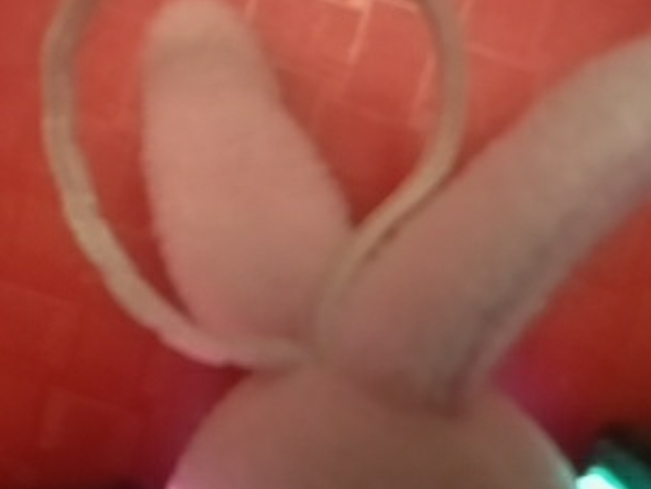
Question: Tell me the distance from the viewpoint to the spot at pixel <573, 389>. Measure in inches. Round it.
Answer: approx. 3 inches

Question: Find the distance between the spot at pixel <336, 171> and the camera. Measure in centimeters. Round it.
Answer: approx. 7 centimeters

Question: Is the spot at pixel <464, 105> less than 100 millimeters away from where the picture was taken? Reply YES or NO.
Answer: YES

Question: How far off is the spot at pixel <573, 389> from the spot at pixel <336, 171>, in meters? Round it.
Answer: approx. 0.03 meters

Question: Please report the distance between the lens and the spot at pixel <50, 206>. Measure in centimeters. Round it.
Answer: approx. 7 centimeters

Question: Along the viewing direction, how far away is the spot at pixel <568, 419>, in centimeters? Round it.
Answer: approx. 7 centimeters

